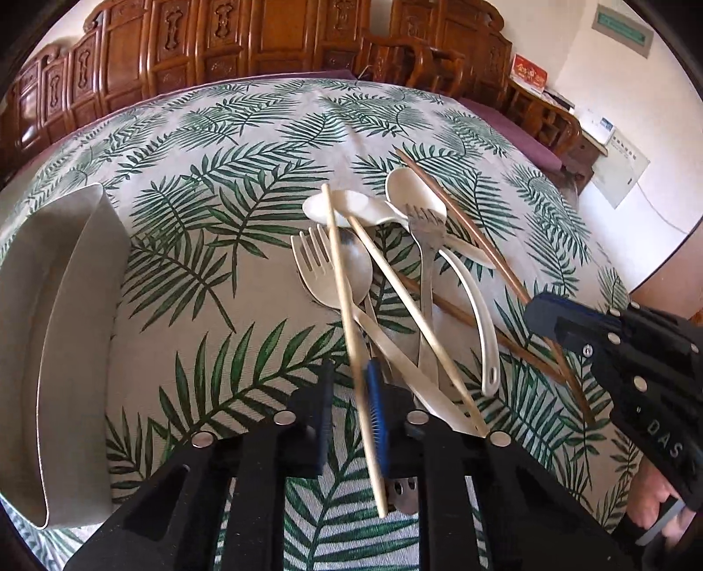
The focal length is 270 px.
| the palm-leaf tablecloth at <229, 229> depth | 17 cm |
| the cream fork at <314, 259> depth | 15 cm |
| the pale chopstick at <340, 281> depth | 14 cm |
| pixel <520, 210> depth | 25 cm |
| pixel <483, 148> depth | 33 cm |
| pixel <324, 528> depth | 9 cm |
